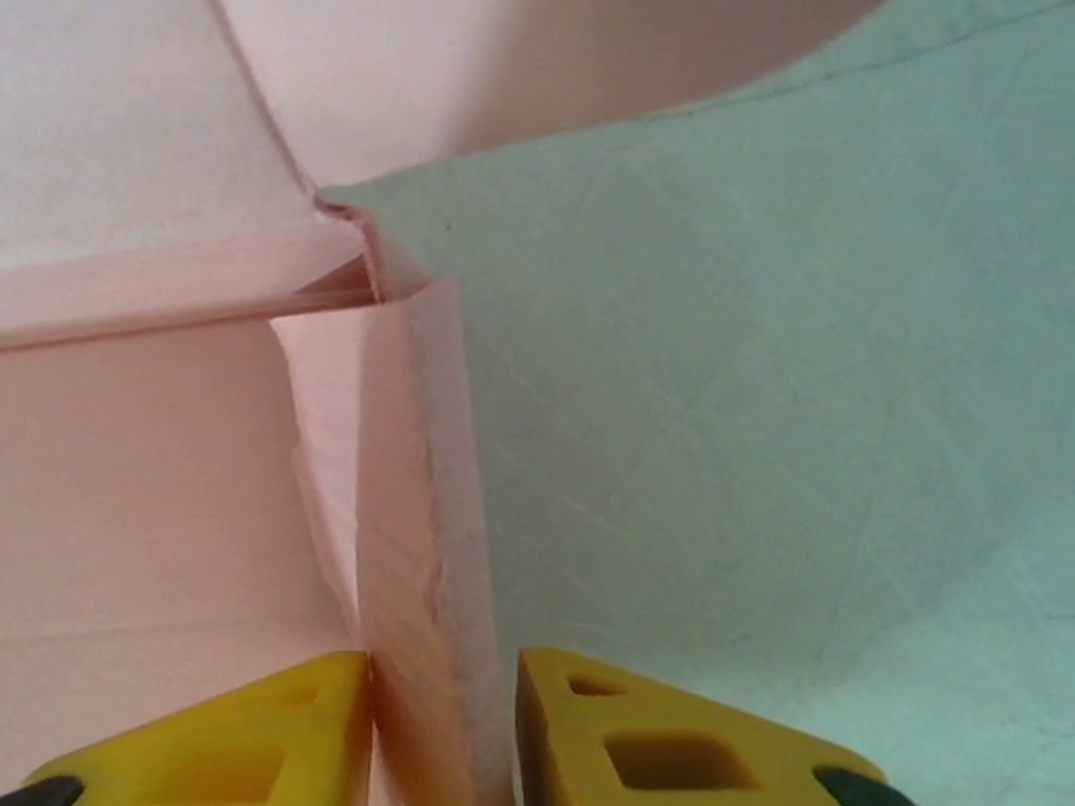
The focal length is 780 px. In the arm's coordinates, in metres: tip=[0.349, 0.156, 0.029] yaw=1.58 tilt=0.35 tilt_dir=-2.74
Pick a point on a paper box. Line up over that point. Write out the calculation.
Paper box: at (140, 436)
Spot straight below the gripper: (441, 693)
Gap right in the picture ≈ -0.044 m
Gap up in the picture ≈ 0.028 m
Picture right, in the arm's axes = (cos(yaw), sin(yaw)) = (cos(1.58), sin(1.58)) = (-0.009, 1.000)
Picture up, in the arm's axes = (-sin(yaw), cos(yaw)) = (-1.000, -0.009)
Move = gap right * picture right + gap up * picture up = -0.044 * (-0.009, 1.000) + 0.028 * (-1.000, -0.009) = (-0.028, -0.044) m
New position = tip + move = (0.349, 0.156) + (-0.028, -0.044) = (0.321, 0.112) m
Distance to move = sqrt((-0.028)^2 + (-0.044)^2) = 0.052 m
Lined up already (within 0.02 m)? 0.052 >= 0.02, so no
